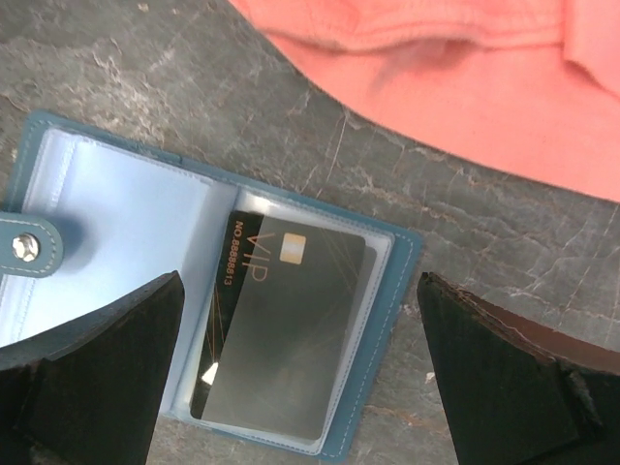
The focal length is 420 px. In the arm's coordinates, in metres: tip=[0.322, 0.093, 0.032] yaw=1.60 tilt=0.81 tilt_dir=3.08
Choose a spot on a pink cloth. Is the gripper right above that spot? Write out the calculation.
Pink cloth: at (558, 89)
Where the gripper would land: (295, 270)
Offset right in the image ~ 0.106 m
Offset up in the image ~ 0.072 m
Image right, in the arm's axes = (cos(yaw), sin(yaw)) = (cos(1.60), sin(1.60)) = (-0.029, 1.000)
Image up, in the arm's axes = (-sin(yaw), cos(yaw)) = (-1.000, -0.029)
Move = offset right * image right + offset up * image up = 0.106 * (-0.029, 1.000) + 0.072 * (-1.000, -0.029) = (-0.075, 0.104) m
Target = tip + move = (0.322, 0.093) + (-0.075, 0.104) = (0.247, 0.197) m
Length of the move = sqrt((-0.075)**2 + 0.104**2) = 0.128 m
Lined up (within 0.02 m)? 0.128 >= 0.02, so no
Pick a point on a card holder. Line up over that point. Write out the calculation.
Card holder: at (125, 213)
Where the gripper would land: (295, 270)
Offset right in the image ~ -0.063 m
Offset up in the image ~ 0.024 m
Image right, in the arm's axes = (cos(yaw), sin(yaw)) = (cos(1.60), sin(1.60)) = (-0.029, 1.000)
Image up, in the arm's axes = (-sin(yaw), cos(yaw)) = (-1.000, -0.029)
Move = offset right * image right + offset up * image up = -0.063 * (-0.029, 1.000) + 0.024 * (-1.000, -0.029) = (-0.022, -0.064) m
Target = tip + move = (0.322, 0.093) + (-0.022, -0.064) = (0.300, 0.029) m
Length of the move = sqrt((-0.022)**2 + (-0.064)**2) = 0.068 m
Already lined up (within 0.02 m)? 0.068 >= 0.02, so no
